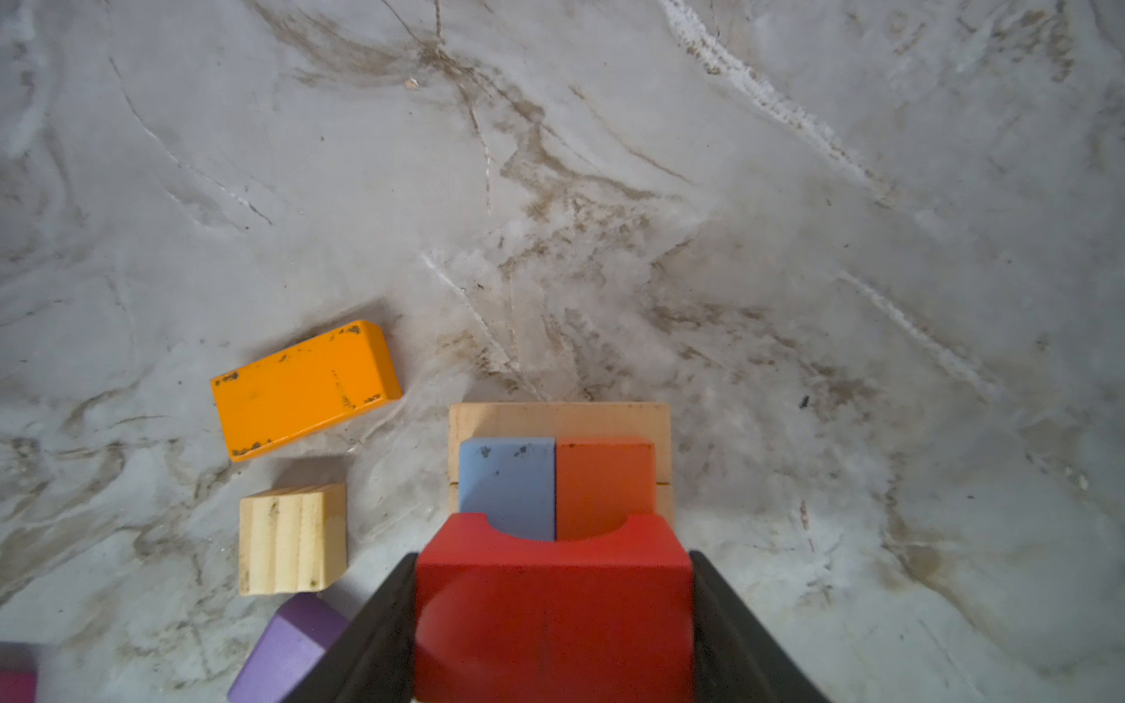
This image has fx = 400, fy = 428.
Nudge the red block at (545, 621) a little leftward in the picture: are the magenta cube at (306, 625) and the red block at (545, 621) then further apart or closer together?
closer together
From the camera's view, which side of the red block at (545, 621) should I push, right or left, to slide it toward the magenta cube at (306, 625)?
right
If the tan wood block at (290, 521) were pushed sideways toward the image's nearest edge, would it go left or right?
left
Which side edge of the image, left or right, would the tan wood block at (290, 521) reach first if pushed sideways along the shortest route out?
left
